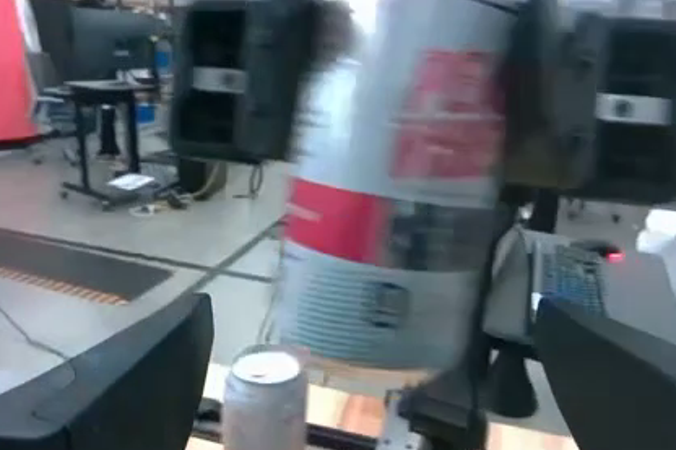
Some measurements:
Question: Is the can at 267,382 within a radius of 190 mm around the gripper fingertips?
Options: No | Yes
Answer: No

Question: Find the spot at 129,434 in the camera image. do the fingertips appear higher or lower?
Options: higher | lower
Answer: higher

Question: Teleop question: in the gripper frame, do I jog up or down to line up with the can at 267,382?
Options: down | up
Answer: down

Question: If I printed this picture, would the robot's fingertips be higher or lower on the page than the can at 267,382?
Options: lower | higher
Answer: higher

